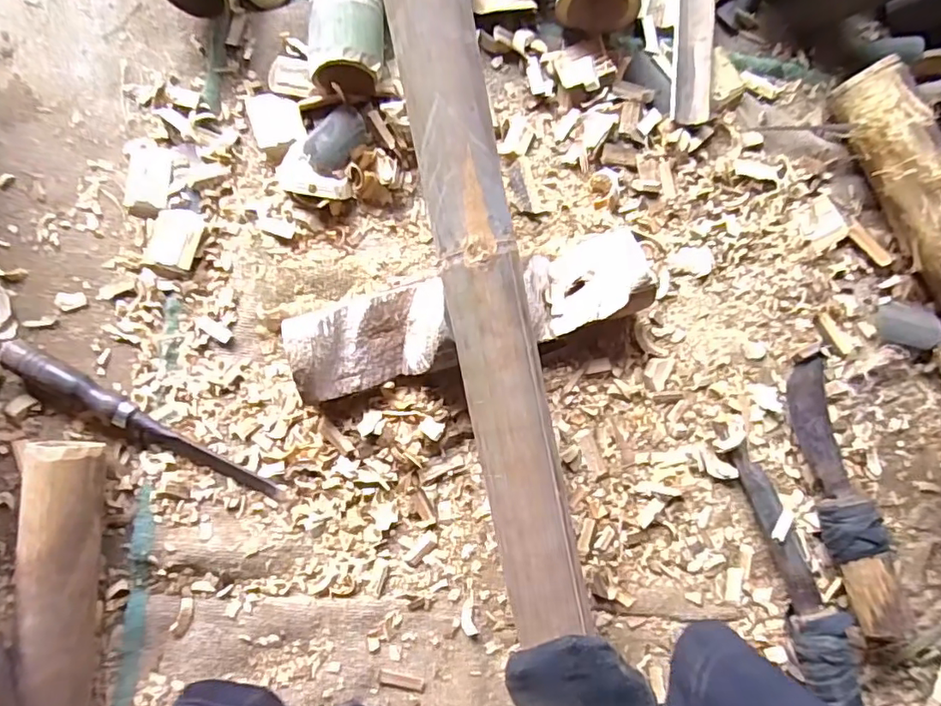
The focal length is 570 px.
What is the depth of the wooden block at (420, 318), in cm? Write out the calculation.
Edge pixels: (290, 363), (651, 264)
Real span ≈ 31.4 cm
Span in pixels = √((651 − 290)² + (363 − 264)²) = 374 px
Distance = focal length × real span ÷ span in pixels = 570 × 31.4 ÷ 374 = 47.9 cm
